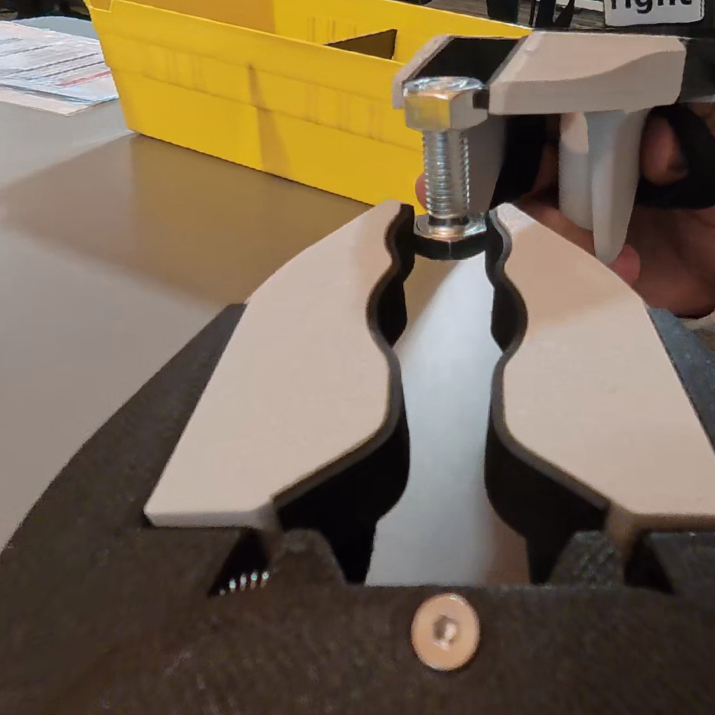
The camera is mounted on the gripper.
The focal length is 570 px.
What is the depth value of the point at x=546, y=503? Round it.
Depth: 7 centimetres.
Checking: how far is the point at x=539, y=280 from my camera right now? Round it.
Roughly 9 centimetres.
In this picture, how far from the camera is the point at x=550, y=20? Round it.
I'd estimate 215 centimetres.
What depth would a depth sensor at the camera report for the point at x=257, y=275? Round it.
I'd say 32 centimetres.
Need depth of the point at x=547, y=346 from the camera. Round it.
I'd estimate 8 centimetres.
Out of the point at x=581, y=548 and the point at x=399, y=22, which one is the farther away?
The point at x=399, y=22, by depth.
